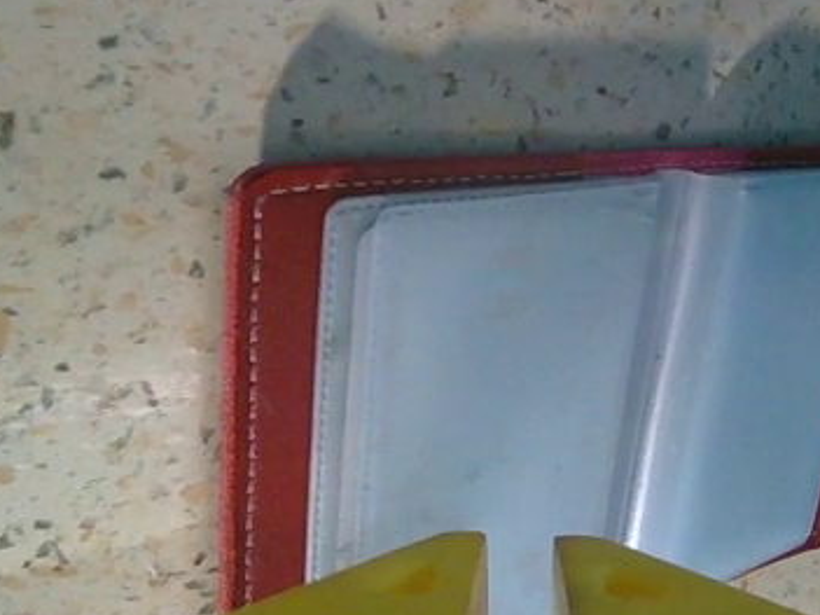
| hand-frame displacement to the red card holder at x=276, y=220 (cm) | 3.2 to the left, 2.3 up, 3.8 forward |
